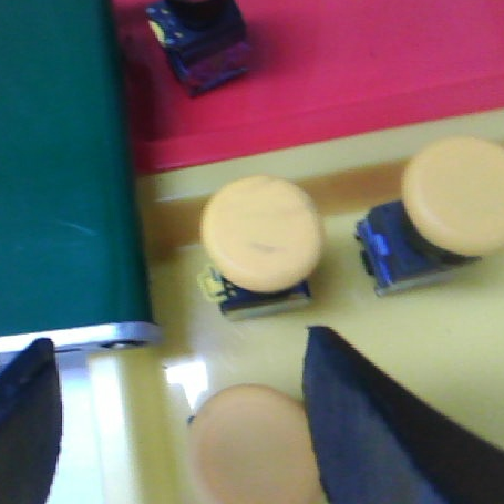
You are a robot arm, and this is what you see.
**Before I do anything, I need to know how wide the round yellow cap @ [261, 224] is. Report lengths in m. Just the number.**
0.036

